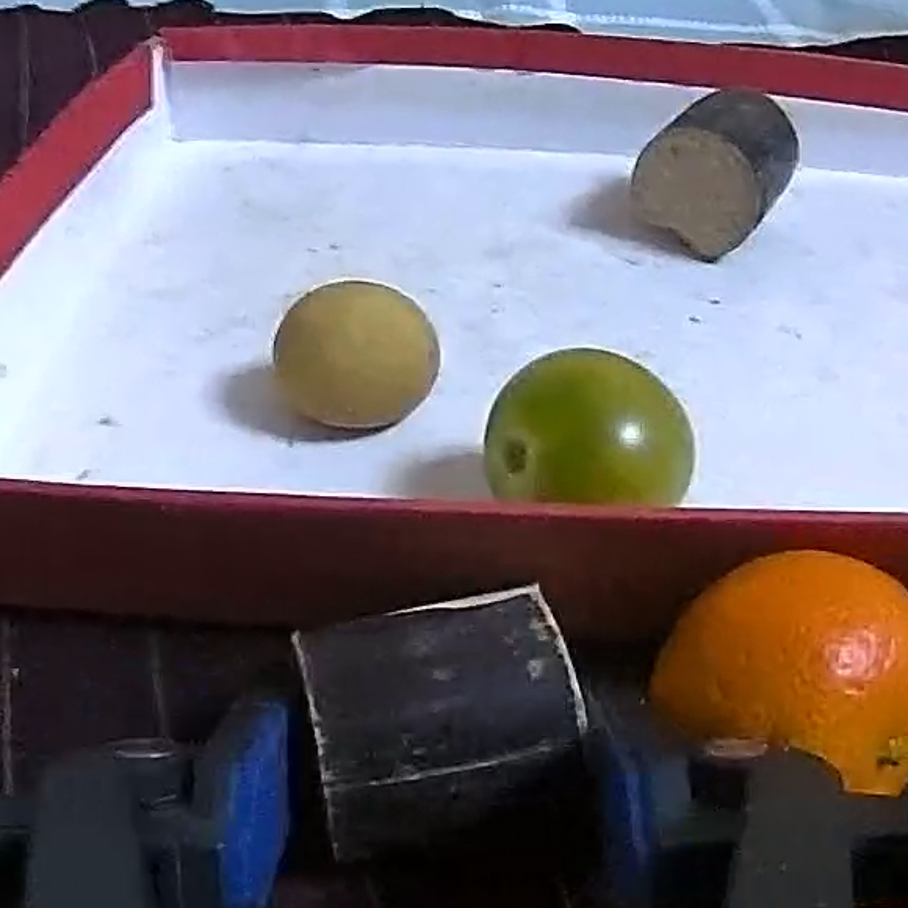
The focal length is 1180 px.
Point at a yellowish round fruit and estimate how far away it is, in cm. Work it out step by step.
Location: (354, 354)
Endpoints: (271, 343), (438, 371)
Size in the image = √((438 - 271)² + (371 - 343)²) = 169 px
True size ≈ 3.1 cm
Distance from the camera = focal length × true size / size in the image = 1180 × 3.1 / 169 = 21.6 cm
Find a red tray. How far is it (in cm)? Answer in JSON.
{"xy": [703, 554], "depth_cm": 16.3}
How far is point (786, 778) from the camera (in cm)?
9.6
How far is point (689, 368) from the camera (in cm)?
24.3
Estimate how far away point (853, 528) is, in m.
0.158
